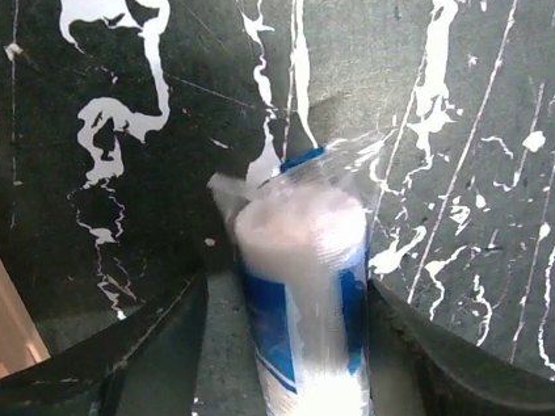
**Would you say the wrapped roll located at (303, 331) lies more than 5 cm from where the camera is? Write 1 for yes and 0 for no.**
1

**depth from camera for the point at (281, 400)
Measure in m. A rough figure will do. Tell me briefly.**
The camera sees the point at (281, 400) at a depth of 0.14 m.

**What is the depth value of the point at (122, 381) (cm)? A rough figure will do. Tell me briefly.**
Seen from the camera, the point at (122, 381) lies at a depth of 7 cm.

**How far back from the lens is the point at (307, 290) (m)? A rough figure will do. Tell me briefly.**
The point at (307, 290) sits 0.12 m from the camera.

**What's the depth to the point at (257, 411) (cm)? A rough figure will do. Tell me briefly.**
The distance from the camera to the point at (257, 411) is 19 cm.

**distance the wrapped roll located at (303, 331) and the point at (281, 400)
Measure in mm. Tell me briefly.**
The wrapped roll located at (303, 331) and the point at (281, 400) are 29 mm apart.

